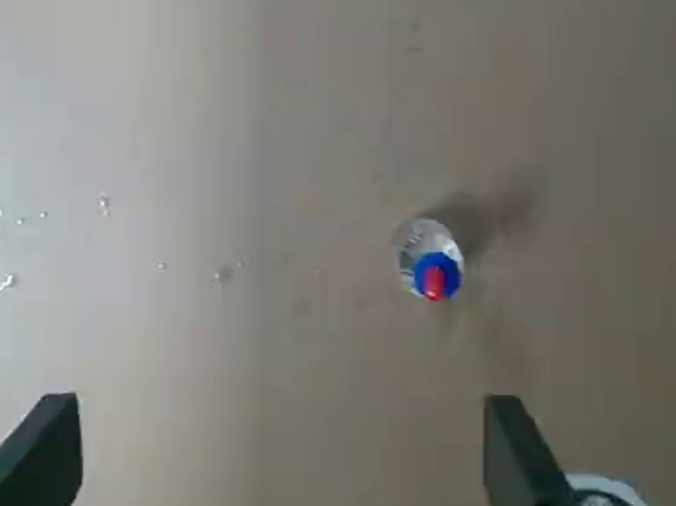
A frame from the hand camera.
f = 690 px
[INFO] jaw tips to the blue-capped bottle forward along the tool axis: 14 inches.
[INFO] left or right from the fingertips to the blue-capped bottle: Right.
